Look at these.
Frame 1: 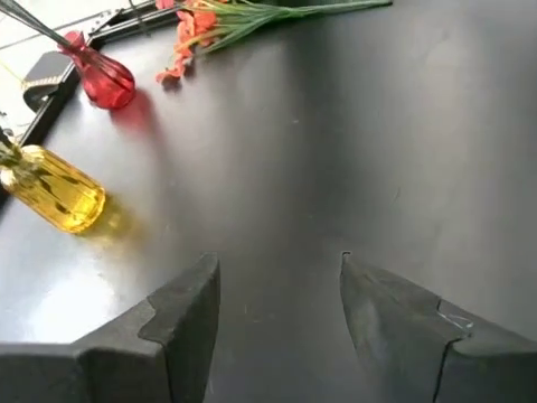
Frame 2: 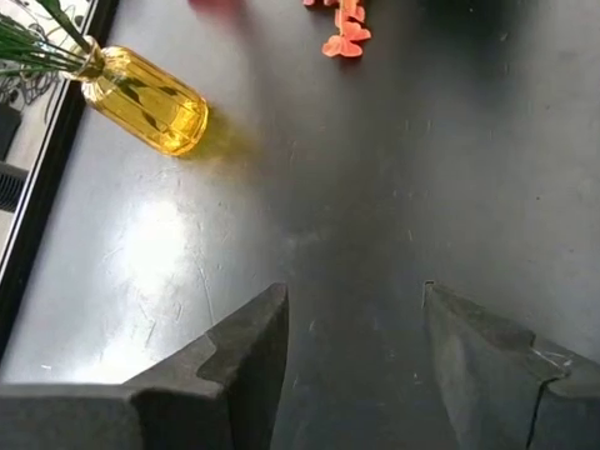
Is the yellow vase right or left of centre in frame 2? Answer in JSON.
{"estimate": "left"}
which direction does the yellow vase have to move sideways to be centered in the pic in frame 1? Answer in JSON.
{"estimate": "right"}
